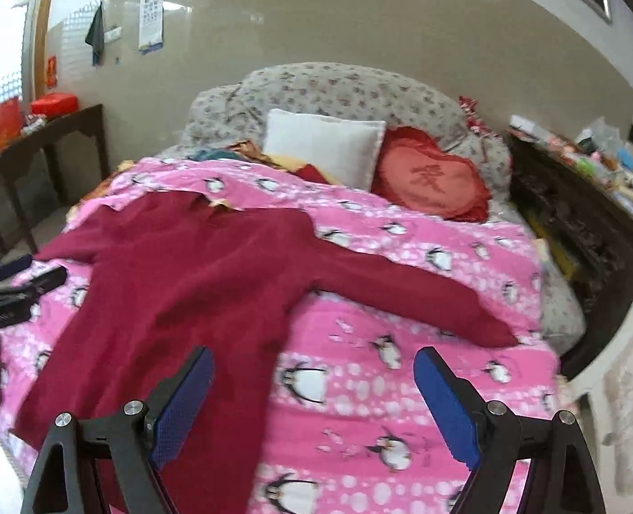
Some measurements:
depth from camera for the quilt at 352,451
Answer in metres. 0.229 m.
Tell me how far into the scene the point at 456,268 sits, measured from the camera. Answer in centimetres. 45.2 cm.
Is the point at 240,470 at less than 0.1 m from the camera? No.
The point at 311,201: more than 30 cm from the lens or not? Yes.
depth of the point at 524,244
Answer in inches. 21.3 in.
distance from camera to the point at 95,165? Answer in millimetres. 1452 mm.
